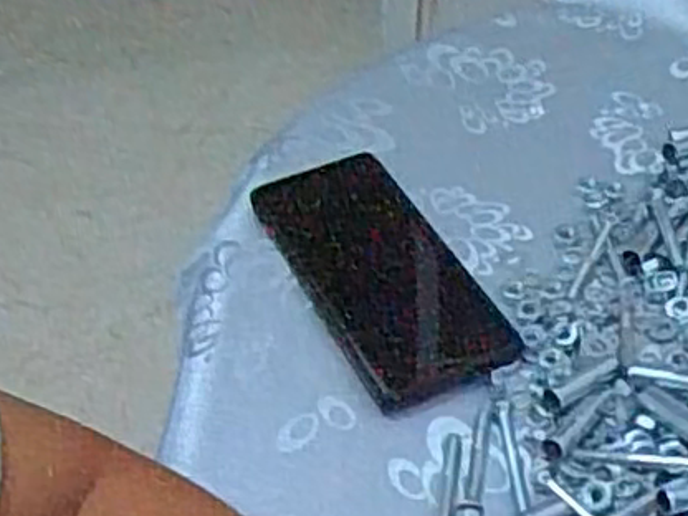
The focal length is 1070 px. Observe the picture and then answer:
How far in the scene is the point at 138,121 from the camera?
180.0 centimetres

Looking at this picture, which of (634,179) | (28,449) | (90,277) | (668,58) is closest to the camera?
(28,449)

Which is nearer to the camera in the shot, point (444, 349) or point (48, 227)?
point (444, 349)

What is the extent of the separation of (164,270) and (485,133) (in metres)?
1.057

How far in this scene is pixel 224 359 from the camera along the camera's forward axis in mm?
509

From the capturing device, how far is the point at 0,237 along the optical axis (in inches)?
68.11

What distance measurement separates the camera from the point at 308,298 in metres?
0.537

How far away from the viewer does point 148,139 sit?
1766 mm

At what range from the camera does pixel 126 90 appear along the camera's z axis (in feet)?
5.984

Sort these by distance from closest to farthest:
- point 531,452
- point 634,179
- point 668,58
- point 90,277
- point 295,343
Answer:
1. point 531,452
2. point 295,343
3. point 634,179
4. point 668,58
5. point 90,277

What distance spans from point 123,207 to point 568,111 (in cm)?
116.5

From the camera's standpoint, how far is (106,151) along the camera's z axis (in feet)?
5.810

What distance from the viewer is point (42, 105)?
1.815 m

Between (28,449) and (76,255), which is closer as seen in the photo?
(28,449)

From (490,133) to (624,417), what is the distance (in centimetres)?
22.1

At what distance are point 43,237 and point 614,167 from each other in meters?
1.254

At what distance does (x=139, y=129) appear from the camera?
1.786 meters

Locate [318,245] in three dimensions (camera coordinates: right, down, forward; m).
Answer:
(-0.013, -0.006, 0.555)

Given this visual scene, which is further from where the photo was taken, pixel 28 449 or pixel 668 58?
pixel 668 58

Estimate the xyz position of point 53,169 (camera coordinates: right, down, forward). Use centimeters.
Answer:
(-46.9, -14.3, 175.3)

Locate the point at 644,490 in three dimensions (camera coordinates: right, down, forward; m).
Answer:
(0.125, 0.097, 0.439)

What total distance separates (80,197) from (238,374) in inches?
50.62

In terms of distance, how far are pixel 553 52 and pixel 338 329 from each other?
26.6 centimetres
